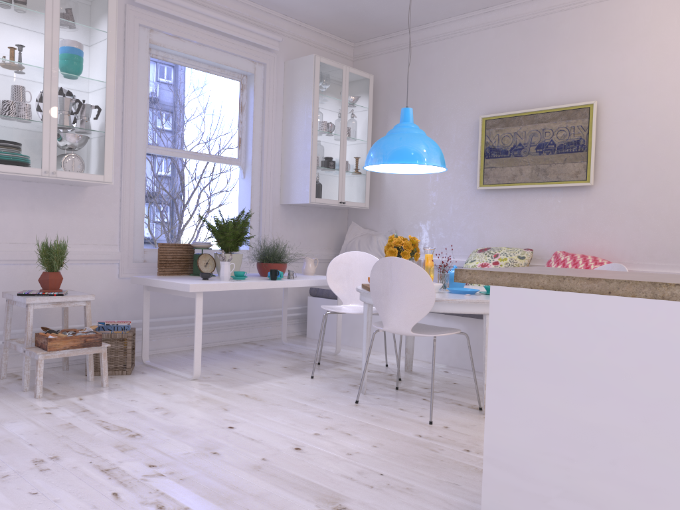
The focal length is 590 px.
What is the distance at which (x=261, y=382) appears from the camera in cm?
373

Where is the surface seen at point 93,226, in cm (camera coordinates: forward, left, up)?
(419, 175, 20)

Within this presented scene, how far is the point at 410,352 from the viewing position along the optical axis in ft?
13.8

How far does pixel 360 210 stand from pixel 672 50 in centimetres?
302

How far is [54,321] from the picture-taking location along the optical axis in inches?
158

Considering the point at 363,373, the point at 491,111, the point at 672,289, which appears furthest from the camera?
the point at 491,111

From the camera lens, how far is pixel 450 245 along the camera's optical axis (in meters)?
5.31

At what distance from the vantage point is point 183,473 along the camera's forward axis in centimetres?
227

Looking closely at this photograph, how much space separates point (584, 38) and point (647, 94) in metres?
0.68

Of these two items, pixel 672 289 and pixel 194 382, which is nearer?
pixel 672 289

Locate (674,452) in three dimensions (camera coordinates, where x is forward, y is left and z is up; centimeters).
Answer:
(149, -85, -50)

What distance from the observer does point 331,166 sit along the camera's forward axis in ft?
17.7

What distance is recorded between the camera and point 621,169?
4.32 m

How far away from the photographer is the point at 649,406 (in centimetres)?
153

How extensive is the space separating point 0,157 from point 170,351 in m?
1.90

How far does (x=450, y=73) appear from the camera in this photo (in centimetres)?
532

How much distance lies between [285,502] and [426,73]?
4.40m

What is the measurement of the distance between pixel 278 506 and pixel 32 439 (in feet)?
4.18

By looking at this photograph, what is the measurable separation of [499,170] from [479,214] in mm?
420

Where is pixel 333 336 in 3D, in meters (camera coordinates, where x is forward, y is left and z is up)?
(5.27, 0.06, -0.73)

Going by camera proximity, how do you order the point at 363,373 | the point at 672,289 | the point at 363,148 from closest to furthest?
the point at 672,289 → the point at 363,373 → the point at 363,148

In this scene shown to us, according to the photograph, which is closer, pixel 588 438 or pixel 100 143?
pixel 588 438

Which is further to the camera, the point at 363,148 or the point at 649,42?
the point at 363,148
